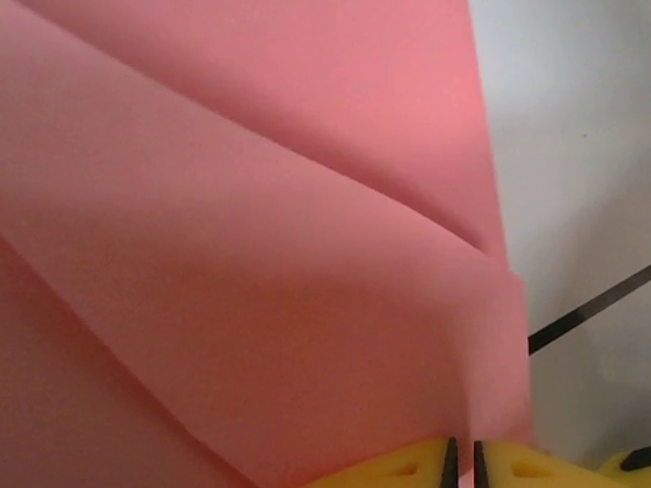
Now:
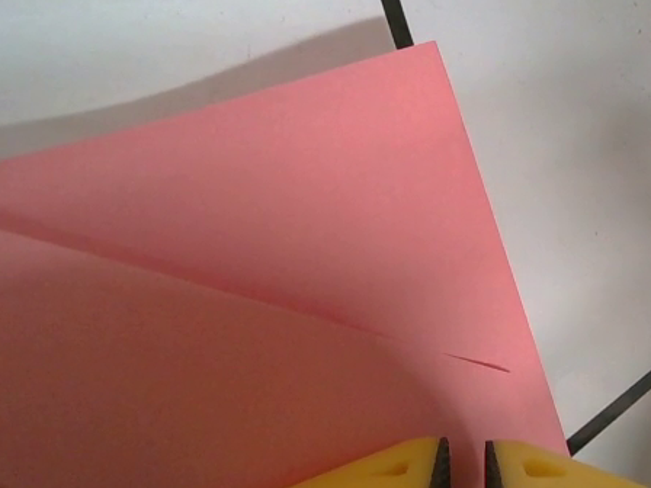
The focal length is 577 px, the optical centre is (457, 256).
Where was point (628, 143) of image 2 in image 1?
[626, 52]
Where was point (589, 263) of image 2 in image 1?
[576, 163]
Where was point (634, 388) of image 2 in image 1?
[605, 294]
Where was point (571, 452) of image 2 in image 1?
[540, 344]
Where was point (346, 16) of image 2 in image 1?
out of view
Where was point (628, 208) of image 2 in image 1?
[619, 117]
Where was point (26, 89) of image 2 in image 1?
out of view
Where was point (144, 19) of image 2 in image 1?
out of view
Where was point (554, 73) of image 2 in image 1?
out of view
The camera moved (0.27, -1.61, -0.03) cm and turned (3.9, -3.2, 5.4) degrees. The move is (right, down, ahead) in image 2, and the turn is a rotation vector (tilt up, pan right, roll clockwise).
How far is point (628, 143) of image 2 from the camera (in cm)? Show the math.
In image 1: (626, 52)
Lens distortion: small
Corrected for the turn = (626, 52) rotated by (-3.9, 3.2, -5.4) degrees = (639, 76)
Disparity in y = 76 - 143 = -67 px
Pixels from centre = 76 - 256 = -180 px
Depth = (focal length * move down - pixels from centre * move ahead) / disparity = (577 * (-1.61) - (-180) * (-0.03)) / (-67) = (-928.97 - 5.4) / (-67) = -934.37 / (-67) = 13.9 cm
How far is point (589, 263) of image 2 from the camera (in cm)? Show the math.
In image 1: (576, 163)
Lens distortion: small
Corrected for the turn = (576, 163) rotated by (-3.9, 3.2, -5.4) degrees = (601, 190)
Disparity in y = 190 - 263 = -73 px
Pixels from centre = 190 - 256 = -66 px
Depth = (focal length * move down - pixels from centre * move ahead) / disparity = (577 * (-1.61) - (-66) * (-0.03)) / (-73) = (-928.97 - 1.98) / (-73) = -930.95 / (-73) = 12.8 cm
